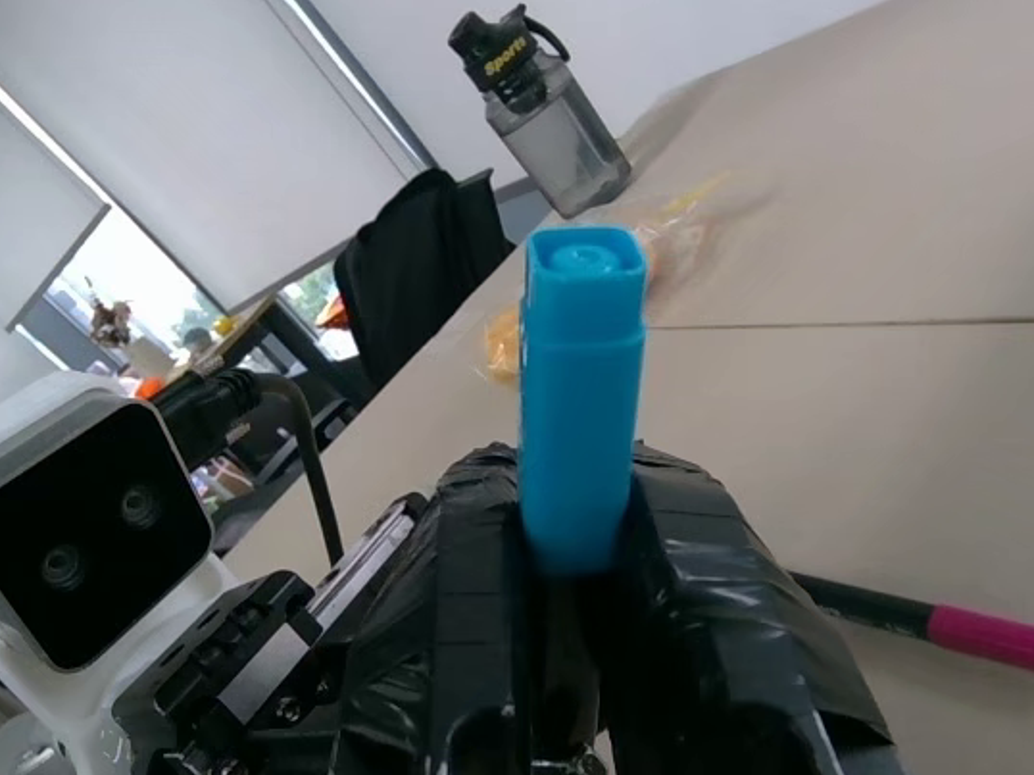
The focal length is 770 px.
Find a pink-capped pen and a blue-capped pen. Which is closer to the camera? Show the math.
Pink-capped pen: pixel (936, 624), depth ~ 20.9 cm
Blue-capped pen: pixel (581, 389), depth ~ 6.7 cm
Compare the depths: 6.7 < 20.9
Closer: blue-capped pen
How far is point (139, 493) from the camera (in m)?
0.146
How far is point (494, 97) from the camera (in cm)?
64.5
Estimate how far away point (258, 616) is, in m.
0.141
